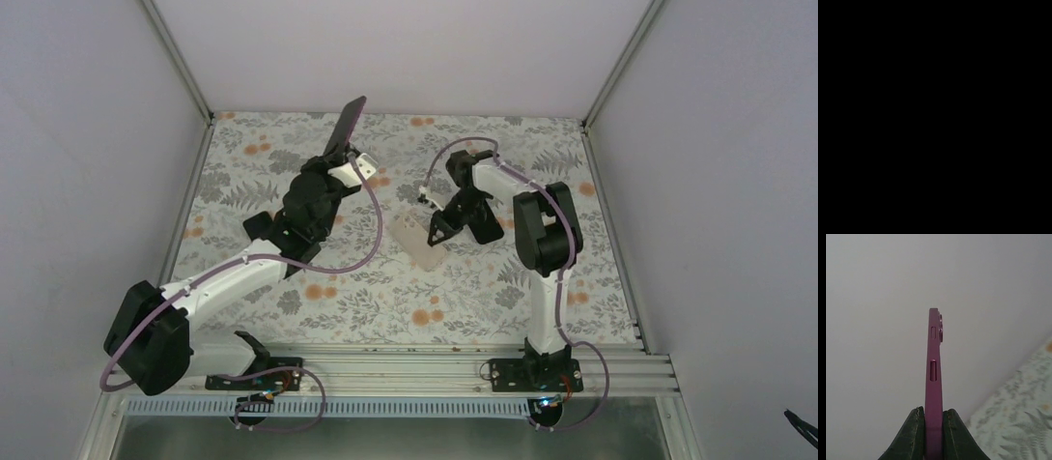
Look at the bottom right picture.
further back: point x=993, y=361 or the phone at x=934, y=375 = point x=993, y=361
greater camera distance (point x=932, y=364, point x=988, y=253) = point x=988, y=253
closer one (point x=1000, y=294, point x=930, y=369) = point x=930, y=369
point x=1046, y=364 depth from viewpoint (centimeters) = 48.6
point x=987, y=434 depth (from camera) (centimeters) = 48.2
